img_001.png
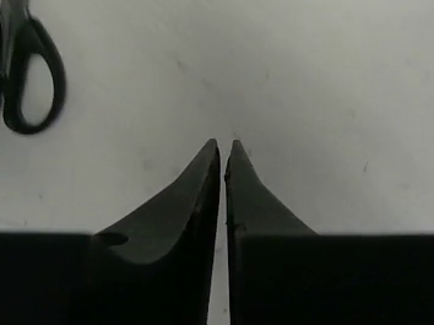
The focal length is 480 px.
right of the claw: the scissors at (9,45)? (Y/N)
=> N
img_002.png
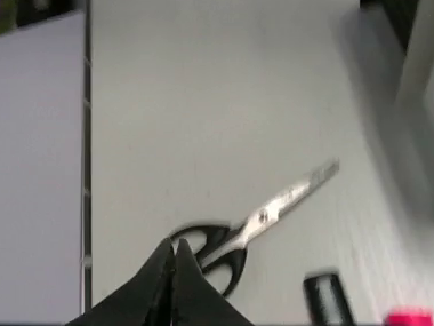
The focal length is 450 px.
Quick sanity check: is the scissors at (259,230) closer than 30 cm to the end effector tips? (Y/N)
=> Y
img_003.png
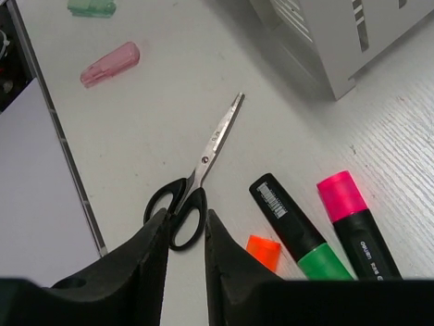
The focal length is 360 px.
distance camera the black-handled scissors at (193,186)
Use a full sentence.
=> The black-handled scissors at (193,186) appears at a camera distance of 34.1 cm.
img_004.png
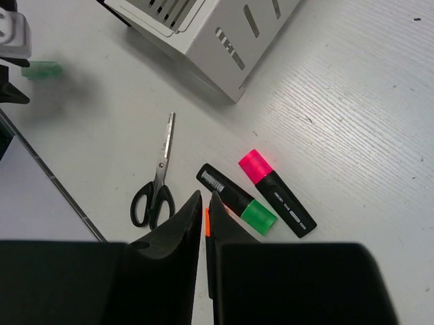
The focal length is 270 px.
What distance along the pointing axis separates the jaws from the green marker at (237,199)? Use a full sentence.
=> Depth-wise, along the approach, the green marker at (237,199) lies in front of the fingers by 7.8 cm.
